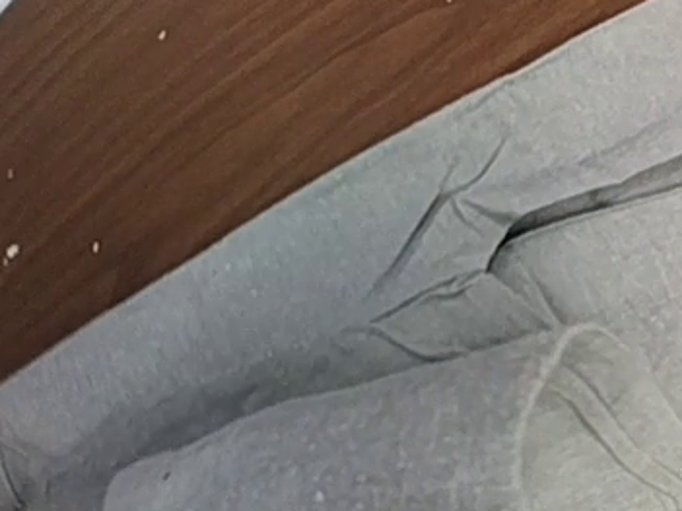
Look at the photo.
What's the camera's distance to the spot at column 434, row 197?
=> 264 mm
What's the z-distance of the spot at column 651, row 469 from the camera?
=> 206 mm
So how far away from us is the spot at column 618, row 199 in this picture?
=> 247 mm
